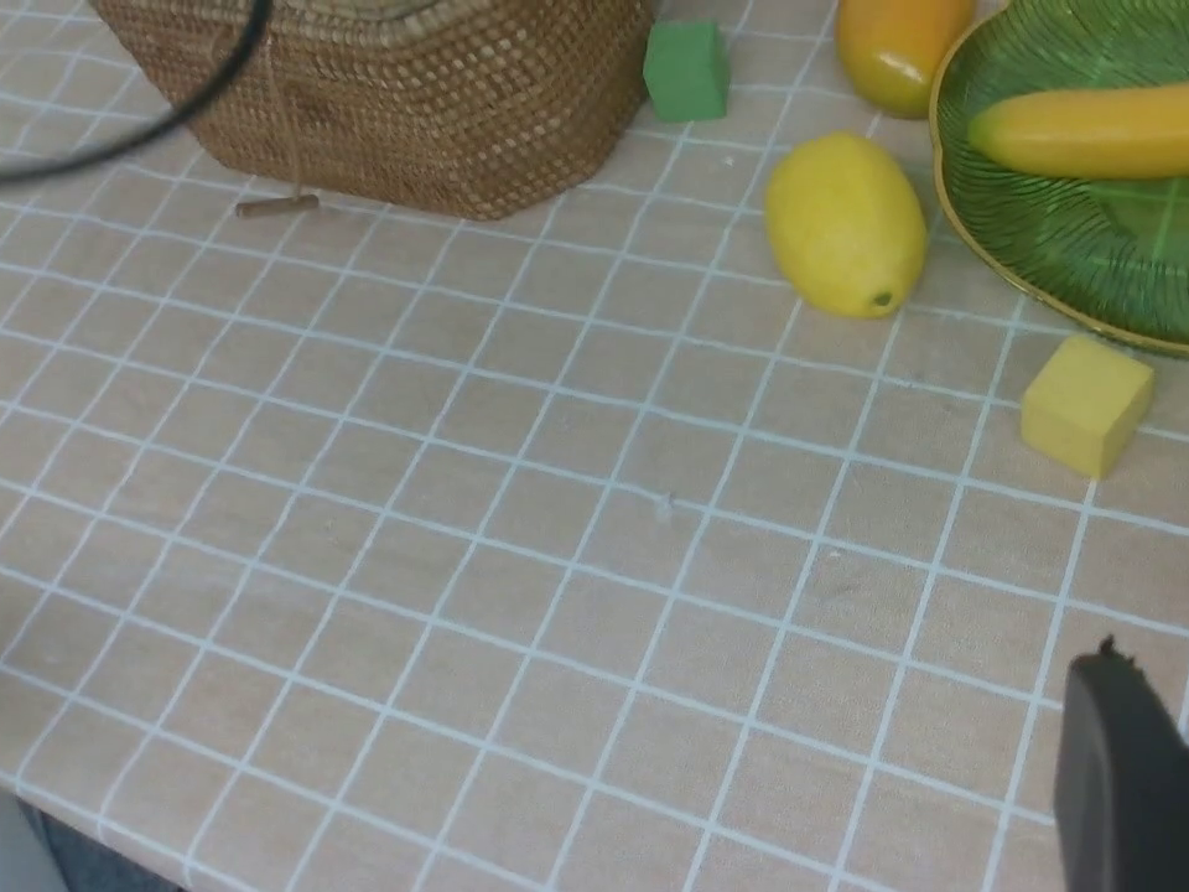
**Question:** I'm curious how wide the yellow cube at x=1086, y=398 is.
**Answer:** about 0.042 m

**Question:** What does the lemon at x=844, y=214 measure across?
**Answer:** about 0.064 m

